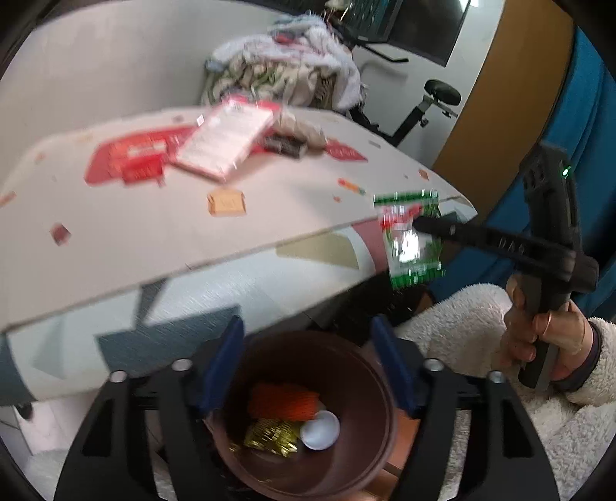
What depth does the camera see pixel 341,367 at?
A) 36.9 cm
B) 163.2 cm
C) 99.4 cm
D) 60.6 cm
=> A)
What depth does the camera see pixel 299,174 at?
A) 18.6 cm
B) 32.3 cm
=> B)
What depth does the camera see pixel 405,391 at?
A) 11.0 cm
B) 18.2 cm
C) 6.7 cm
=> C)
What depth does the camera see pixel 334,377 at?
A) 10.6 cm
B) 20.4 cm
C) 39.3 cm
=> C)
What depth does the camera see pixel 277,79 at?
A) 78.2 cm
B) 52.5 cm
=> A)
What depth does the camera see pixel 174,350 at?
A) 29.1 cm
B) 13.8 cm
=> B)
